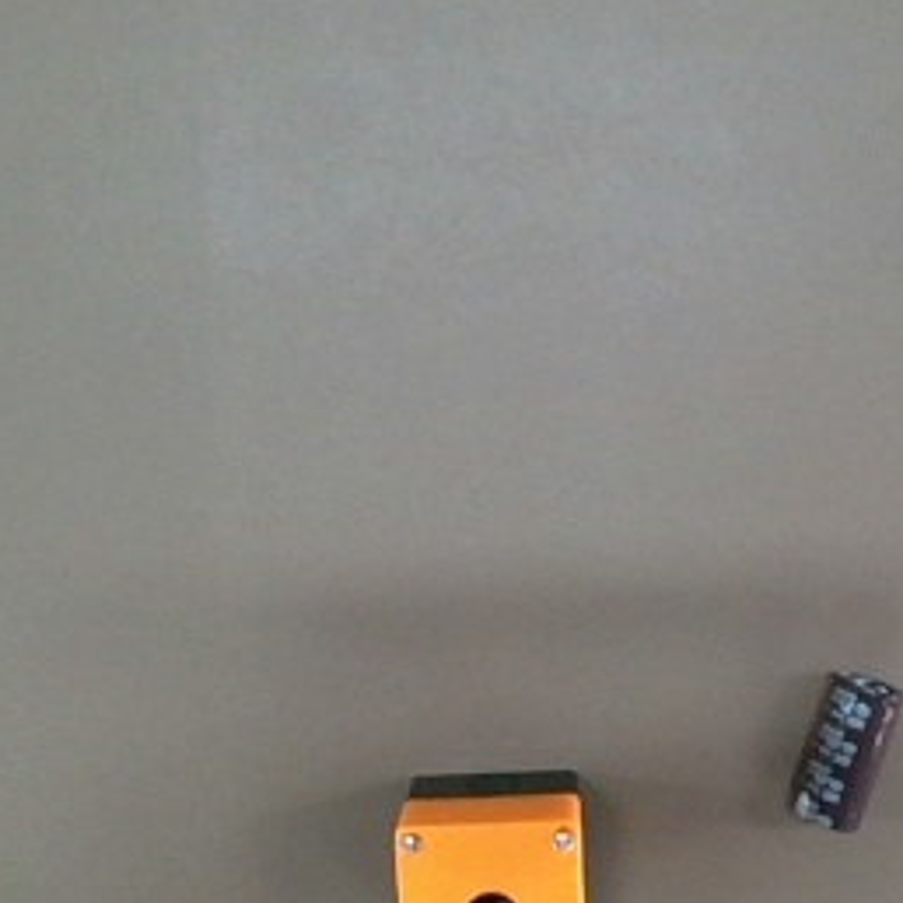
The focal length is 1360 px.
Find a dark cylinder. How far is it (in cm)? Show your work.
Position in the image: (848, 743)
Opposite edges: (819, 824), (868, 678)
Apparent span = √((868 - 819)² + (824 - 678)²) = 154 px
True span ≈ 6.4 cm
Depth = focal length · true span / apparent span = 1360 · 6.4 / 154 = 56.5 cm
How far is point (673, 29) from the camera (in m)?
0.526
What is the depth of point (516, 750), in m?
0.580
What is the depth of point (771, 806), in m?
0.587
